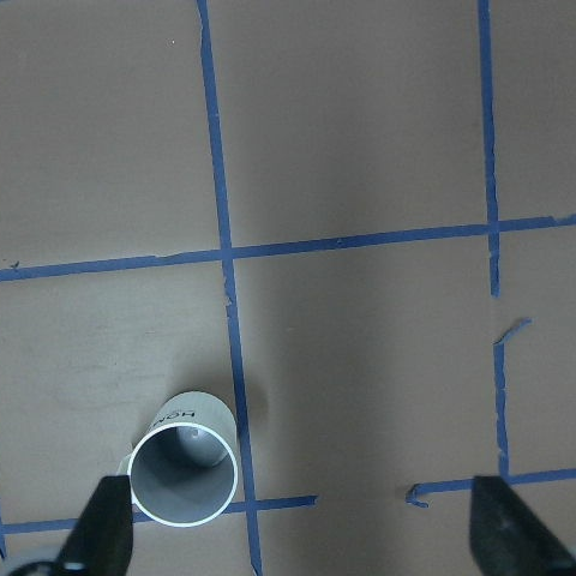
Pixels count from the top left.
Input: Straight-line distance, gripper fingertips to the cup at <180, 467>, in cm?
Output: 37.7 centimetres
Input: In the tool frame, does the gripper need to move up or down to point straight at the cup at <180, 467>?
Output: down
